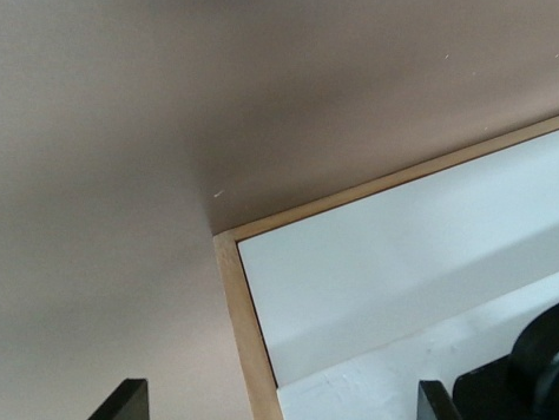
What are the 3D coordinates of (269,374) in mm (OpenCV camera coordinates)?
(-4, 70, 193)

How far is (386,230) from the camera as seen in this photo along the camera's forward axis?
0.250 meters

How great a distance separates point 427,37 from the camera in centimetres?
23.7

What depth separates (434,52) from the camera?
0.798 ft

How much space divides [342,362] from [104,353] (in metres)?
0.173

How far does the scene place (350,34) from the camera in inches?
8.91

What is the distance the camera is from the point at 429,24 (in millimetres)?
234

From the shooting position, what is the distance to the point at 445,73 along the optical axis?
0.826 feet

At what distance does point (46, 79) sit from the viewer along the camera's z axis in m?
0.203

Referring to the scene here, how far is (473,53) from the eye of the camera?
0.250 meters

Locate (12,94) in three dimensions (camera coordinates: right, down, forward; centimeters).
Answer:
(-11.3, -4.9, 20.3)

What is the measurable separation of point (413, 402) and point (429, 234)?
0.099m

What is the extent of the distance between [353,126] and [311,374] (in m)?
0.135

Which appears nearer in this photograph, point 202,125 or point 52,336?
point 202,125

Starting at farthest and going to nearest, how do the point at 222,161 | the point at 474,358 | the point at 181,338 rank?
the point at 181,338 > the point at 222,161 > the point at 474,358

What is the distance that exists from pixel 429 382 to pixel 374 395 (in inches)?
1.48

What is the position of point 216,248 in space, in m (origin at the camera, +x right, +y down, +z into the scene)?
(-0.036, 0.023, 0.271)

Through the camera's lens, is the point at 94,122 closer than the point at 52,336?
Yes

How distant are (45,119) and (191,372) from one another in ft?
0.636

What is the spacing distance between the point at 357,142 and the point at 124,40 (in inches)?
5.14

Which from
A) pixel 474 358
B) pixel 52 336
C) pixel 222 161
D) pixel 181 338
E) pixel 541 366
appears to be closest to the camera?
pixel 541 366

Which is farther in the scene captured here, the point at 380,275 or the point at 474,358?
the point at 380,275

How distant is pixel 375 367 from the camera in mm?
181
